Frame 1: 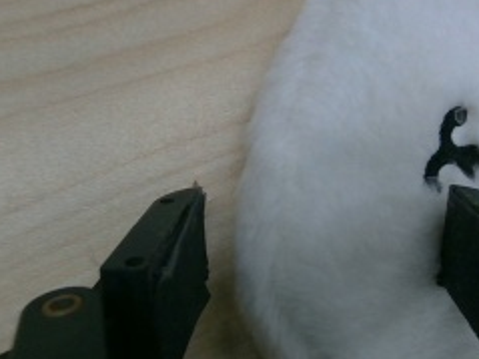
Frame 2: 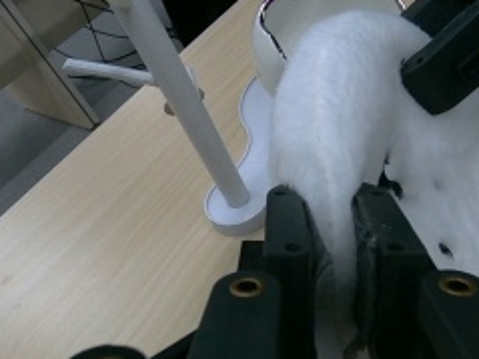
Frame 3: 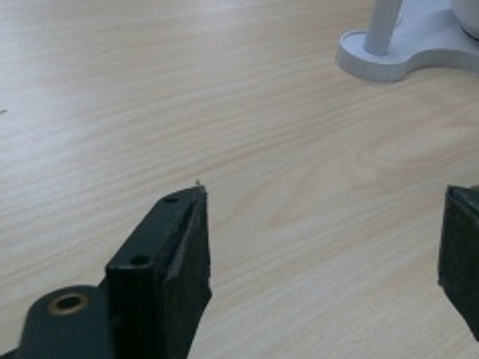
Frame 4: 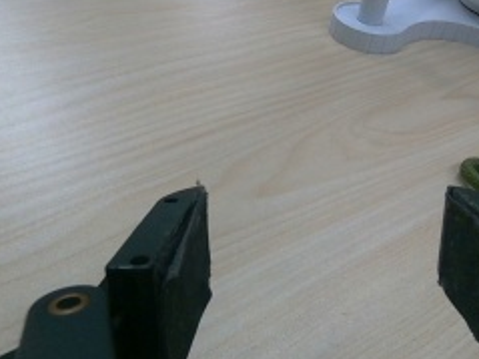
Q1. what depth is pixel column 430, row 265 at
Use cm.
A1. 17.9

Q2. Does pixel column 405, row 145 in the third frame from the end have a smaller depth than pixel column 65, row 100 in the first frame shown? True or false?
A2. false

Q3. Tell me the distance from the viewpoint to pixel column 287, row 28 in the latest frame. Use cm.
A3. 32.7

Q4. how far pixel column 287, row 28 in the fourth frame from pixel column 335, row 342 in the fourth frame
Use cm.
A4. 24.5

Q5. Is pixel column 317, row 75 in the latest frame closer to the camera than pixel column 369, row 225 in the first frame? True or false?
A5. false

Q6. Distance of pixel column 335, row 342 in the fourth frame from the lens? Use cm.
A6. 15.3

